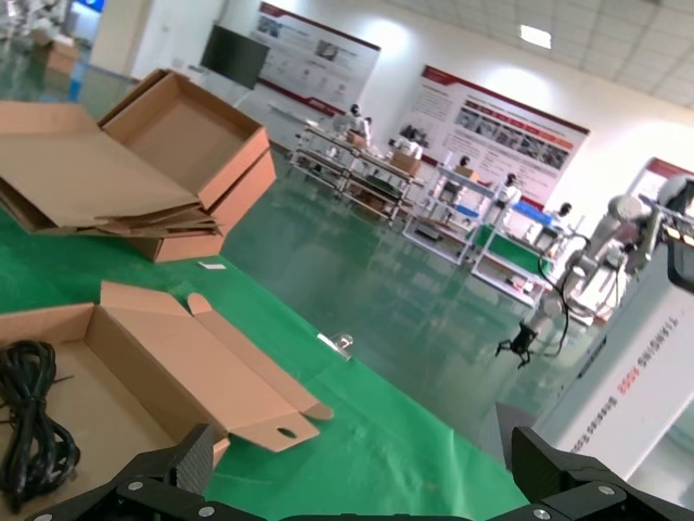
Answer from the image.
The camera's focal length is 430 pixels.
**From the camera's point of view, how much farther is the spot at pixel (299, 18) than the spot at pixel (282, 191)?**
Relative to the spot at pixel (282, 191), the spot at pixel (299, 18) is further back by 5.4 ft.

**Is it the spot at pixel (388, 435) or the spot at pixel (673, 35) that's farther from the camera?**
Of the two, the spot at pixel (388, 435) and the spot at pixel (673, 35), the farther is the spot at pixel (673, 35).

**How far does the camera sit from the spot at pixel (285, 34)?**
In this image, the depth of the spot at pixel (285, 34) is roughly 23.1 ft.

